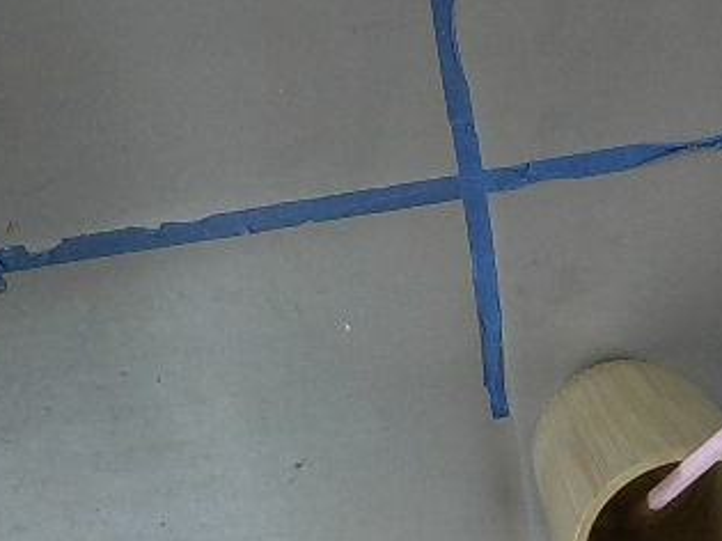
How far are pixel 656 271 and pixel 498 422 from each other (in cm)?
9.3

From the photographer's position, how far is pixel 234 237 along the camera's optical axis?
45.0 centimetres

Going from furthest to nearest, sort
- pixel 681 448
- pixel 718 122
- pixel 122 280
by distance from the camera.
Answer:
pixel 122 280, pixel 718 122, pixel 681 448

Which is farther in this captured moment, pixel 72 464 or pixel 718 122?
pixel 72 464

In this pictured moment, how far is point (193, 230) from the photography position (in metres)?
0.450

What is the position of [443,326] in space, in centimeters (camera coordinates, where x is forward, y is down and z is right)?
(44.9, 2.4, 3.5)

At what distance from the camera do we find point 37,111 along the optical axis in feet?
1.465

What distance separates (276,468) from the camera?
46.5cm

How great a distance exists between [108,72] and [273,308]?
116 mm

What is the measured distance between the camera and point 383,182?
1.448 ft

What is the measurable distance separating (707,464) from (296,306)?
7.81 inches

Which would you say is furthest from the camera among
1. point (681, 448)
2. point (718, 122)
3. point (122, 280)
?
point (122, 280)

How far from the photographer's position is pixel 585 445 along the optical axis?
367 mm

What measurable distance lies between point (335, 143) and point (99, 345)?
0.439ft

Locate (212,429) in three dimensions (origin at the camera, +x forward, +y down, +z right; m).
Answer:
(0.464, 0.070, -0.065)

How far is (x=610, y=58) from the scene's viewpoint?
0.427 metres

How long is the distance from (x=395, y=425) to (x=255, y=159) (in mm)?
128

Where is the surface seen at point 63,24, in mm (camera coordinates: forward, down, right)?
(440, -98, -119)

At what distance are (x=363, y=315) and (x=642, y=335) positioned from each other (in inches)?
4.70

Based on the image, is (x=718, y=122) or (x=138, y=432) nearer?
(x=718, y=122)

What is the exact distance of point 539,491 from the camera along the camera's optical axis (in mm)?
459

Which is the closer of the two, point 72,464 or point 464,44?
point 464,44

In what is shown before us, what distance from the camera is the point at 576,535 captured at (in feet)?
1.086
